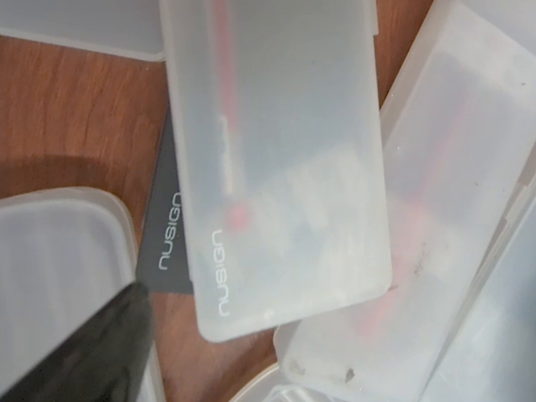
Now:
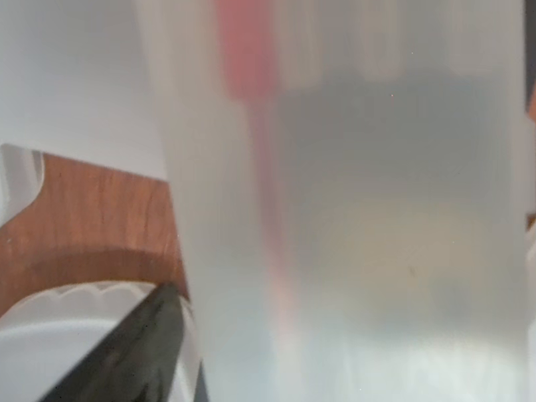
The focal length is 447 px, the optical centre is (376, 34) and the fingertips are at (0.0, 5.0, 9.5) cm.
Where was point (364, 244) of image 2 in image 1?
[281, 55]
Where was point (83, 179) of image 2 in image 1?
[29, 94]
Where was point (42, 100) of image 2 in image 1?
[25, 1]
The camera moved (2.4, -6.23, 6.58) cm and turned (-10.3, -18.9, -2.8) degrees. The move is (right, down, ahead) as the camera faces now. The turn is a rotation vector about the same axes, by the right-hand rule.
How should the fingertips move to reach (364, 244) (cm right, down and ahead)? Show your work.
In image 1: (281, 55)
Lens distortion: small
With the camera's turn undone = (281, 55) rotated by (10.3, 18.9, 2.8) degrees = (431, -27)
Shift in y = -27 − 244 = -271 px
Pixels from centre = -27 − 34 = -61 px
Depth = (focal length × move down − pixels from centre × move ahead) / shift = (447 × (-6.23) − (-61) × 6.58) / (-271) = (-2784.81 − (-401.38)) / (-271) = -2383.43 / (-271) = 8.8 cm
Right of the camera ≈ -0.2 cm
Down from the camera ≈ 3.9 cm
From the fingertips = (right, down, depth) − fingertips = (-0.2, 3.9, 8.8) − (0.0, 5.0, 9.5) = (-0.2, -1.1, -0.7) cm
Between the fingers? maybe
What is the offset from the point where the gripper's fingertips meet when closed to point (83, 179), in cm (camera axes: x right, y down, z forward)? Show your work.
In image 1: (29, 94)
Lens distortion: small
With the camera's turn undone = (29, 94) rotated by (10.3, 18.9, 2.8) degrees = (224, -1)
Shift in y = -1 − 179 = -180 px
Pixels from centre = -1 − 34 = -35 px
Depth = (focal length × move down − pixels from centre × move ahead) / shift = (447 × (-6.23) − (-35) × 6.58) / (-180) = (-2784.81 − (-230.3)) / (-180) = -2554.51 / (-180) = 14.2 cm
Right of the camera ≈ -9.3 cm
Down from the camera ≈ 4.3 cm
From the fingertips = (right, down, depth) − fingertips = (-9.3, 4.3, 14.2) − (0.0, 5.0, 9.5) = (-9.3, -0.7, 4.7) cm
Between the fingers? no
